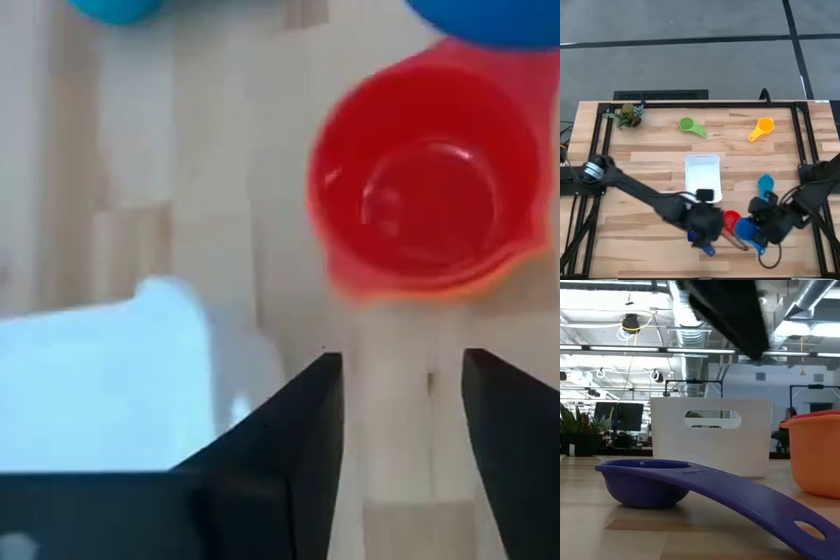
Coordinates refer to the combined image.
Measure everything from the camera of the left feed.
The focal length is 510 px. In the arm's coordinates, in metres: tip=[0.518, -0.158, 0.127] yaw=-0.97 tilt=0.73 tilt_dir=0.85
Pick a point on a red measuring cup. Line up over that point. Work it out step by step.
Red measuring cup: at (428, 186)
Spot straight below the gripper: (439, 423)
Offset right in the image ~ 0.003 m
Offset up in the image ~ 0.098 m
Image right, in the arm's axes = (cos(yaw), sin(yaw)) = (cos(-0.97), sin(-0.97)) = (0.565, -0.825)
Image up, in the arm's axes = (-sin(yaw), cos(yaw)) = (0.825, 0.565)
Move = offset right * image right + offset up * image up = 0.003 * (0.565, -0.825) + 0.098 * (0.825, 0.565) = (0.083, 0.053) m
Target = tip + move = (0.518, -0.158) + (0.083, 0.053) = (0.601, -0.105) m
Length of the move = sqrt(0.083**2 + 0.053**2) = 0.098 m
Lined up already (within 0.02 m)? 0.098 >= 0.02, so no
